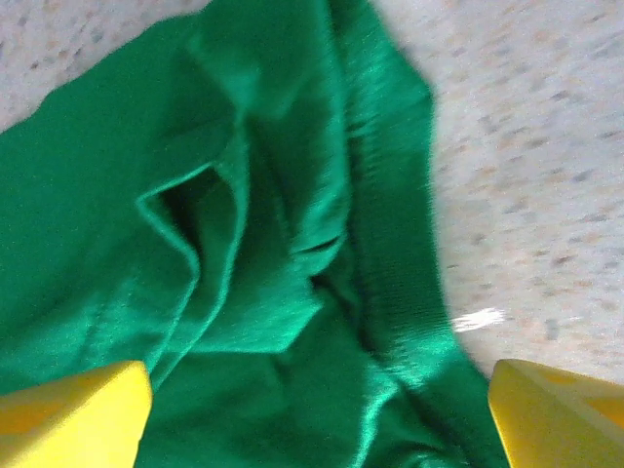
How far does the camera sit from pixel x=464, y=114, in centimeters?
10.7 centimeters.

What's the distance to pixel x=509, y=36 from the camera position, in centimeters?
Estimated at 10.0 centimeters.

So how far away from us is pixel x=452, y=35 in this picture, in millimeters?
101 millimeters.

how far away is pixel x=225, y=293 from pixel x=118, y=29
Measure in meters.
I get 0.085 meters.

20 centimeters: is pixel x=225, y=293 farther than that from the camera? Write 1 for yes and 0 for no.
0

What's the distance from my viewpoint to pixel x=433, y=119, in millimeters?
The camera is 108 millimeters from pixel x=433, y=119.

